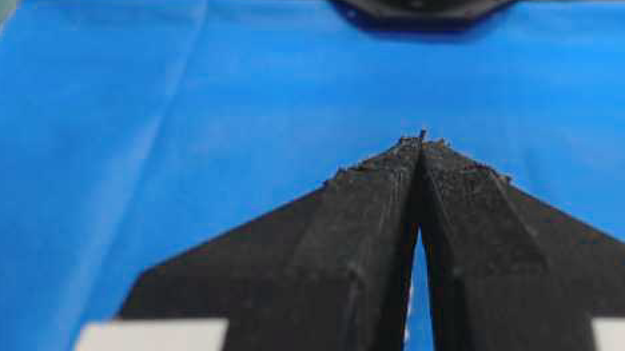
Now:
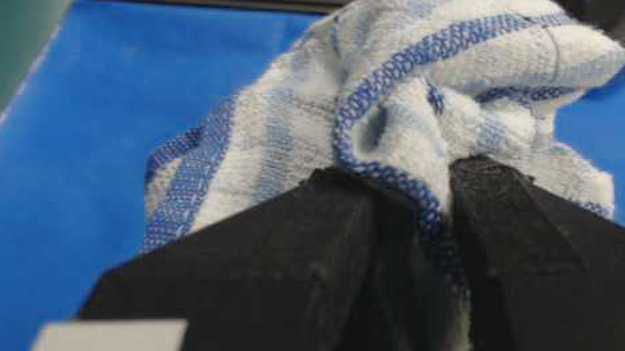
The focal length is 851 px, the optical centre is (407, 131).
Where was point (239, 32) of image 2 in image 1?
[169, 10]
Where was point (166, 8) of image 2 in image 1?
out of view
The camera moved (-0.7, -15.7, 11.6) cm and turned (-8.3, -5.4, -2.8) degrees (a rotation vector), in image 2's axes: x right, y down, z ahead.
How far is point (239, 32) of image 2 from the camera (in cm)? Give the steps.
Match in image 1: (169, 10)
Lens distortion: small
Corrected for the turn = (169, 10) rotated by (8.3, 5.4, 2.8) degrees = (257, -125)
Shift in y = -125 − 32 = -157 px
Pixels from centre = -125 − 131 = -256 px
Depth = (focal length × move down − pixels from centre × move ahead) / shift = (851 × (-15.7) − (-256) × 11.6) / (-157) = (-13360.7 − (-2969.6)) / (-157) = -10391.1 / (-157) = 66.2 cm
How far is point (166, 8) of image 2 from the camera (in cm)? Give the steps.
Match in image 1: out of view, so can't triangulate
Estimated depth ≈ 68.0 cm
